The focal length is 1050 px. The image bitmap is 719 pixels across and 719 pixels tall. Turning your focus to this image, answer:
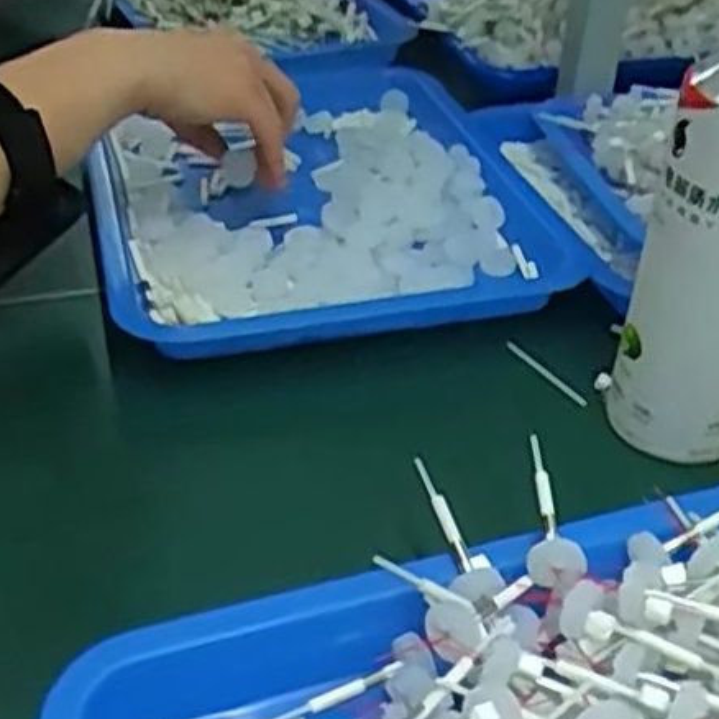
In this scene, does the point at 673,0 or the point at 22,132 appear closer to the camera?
the point at 22,132

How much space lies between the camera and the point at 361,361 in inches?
21.53

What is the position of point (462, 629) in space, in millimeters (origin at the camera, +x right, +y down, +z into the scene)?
(35, 93, 358)

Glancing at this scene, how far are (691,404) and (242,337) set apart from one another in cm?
22.3

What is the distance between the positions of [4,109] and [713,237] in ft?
1.105

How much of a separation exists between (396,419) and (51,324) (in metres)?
0.214

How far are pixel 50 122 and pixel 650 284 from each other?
0.342 metres

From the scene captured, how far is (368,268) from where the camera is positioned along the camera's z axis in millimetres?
598

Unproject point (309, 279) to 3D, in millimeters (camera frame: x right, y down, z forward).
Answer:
(-29, -46, 603)

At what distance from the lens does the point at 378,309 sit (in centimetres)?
55.3

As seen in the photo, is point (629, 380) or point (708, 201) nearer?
point (708, 201)

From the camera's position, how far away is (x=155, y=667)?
1.200 ft

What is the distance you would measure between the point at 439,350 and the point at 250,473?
120 millimetres

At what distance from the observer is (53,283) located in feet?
1.948

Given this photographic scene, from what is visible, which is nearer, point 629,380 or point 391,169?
point 629,380

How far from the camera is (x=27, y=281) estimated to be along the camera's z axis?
1.915ft

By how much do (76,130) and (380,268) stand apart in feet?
0.624

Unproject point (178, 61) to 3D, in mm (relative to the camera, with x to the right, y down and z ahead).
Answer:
(-100, -164, 581)

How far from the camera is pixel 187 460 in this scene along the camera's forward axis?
0.529m

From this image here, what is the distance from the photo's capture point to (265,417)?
535 mm

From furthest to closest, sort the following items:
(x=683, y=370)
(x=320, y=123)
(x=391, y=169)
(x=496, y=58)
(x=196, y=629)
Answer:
(x=496, y=58)
(x=320, y=123)
(x=391, y=169)
(x=683, y=370)
(x=196, y=629)

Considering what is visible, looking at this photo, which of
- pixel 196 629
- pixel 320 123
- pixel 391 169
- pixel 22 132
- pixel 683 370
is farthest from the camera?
pixel 320 123

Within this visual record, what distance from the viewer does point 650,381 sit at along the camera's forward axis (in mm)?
487
